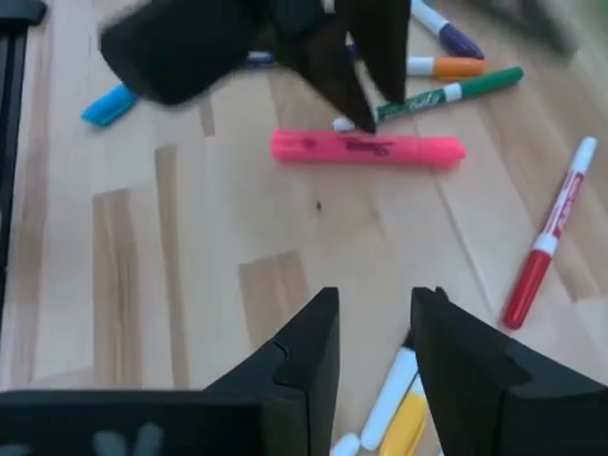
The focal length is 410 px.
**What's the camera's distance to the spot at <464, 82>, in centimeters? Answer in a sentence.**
In camera coordinates, the spot at <464, 82> has a depth of 27.2cm.

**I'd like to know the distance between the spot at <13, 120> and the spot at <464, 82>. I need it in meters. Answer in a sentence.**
The distance of the spot at <13, 120> from the spot at <464, 82> is about 0.329m.

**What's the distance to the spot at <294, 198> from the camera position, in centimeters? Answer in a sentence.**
The depth of the spot at <294, 198> is 26.3cm.

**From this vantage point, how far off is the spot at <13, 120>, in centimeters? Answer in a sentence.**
Measured from the camera, the spot at <13, 120> is 32.1cm away.

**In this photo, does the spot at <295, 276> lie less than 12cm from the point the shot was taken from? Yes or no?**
no

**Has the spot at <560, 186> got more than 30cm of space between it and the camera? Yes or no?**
no

